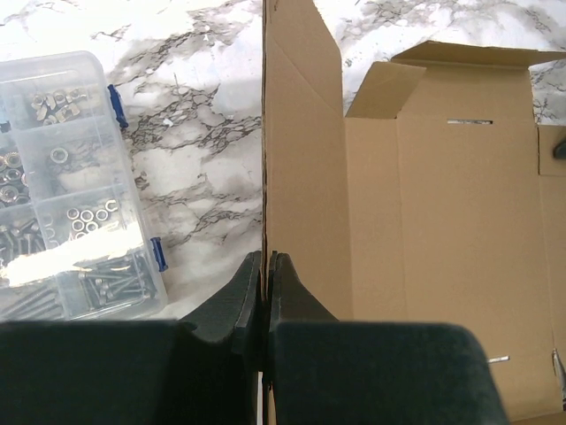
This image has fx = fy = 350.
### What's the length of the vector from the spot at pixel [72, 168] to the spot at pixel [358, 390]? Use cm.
31.1 cm

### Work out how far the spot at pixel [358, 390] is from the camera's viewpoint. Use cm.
3.0 cm

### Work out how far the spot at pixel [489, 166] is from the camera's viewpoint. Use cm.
37.4 cm

